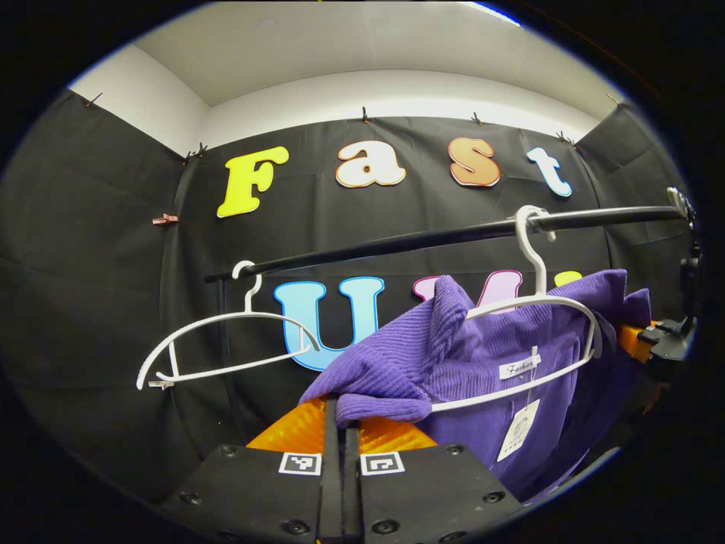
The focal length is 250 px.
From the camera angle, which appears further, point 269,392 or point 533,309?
point 269,392

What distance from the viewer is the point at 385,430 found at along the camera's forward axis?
0.293ft

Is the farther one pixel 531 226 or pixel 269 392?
pixel 269 392

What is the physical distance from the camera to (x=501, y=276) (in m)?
0.626

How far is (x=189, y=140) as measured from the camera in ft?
3.114

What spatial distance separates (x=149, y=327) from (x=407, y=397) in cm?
95.1

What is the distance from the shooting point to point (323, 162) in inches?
30.46

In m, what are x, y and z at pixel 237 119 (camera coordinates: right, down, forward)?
(-0.638, -0.934, 0.913)

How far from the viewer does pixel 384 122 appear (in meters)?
0.800

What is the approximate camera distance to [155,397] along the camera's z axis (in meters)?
0.525

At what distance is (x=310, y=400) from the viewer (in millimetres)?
114

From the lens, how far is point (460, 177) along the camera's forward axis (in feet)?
2.406

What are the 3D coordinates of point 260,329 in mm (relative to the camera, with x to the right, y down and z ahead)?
(-315, 204, 688)

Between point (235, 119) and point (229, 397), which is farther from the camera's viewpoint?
point (235, 119)

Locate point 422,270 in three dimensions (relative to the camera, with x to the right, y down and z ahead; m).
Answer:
(0.171, -0.004, 0.670)

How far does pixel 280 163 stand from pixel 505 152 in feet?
2.918

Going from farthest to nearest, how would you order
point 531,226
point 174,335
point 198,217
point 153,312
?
point 198,217, point 153,312, point 174,335, point 531,226

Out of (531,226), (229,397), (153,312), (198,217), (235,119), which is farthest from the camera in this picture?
(235,119)

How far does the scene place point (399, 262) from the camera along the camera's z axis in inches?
26.73

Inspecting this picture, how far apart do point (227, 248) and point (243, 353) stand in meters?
0.410

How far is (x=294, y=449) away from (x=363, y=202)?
0.750 metres

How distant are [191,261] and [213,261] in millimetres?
114

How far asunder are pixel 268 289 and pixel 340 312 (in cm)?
24.1
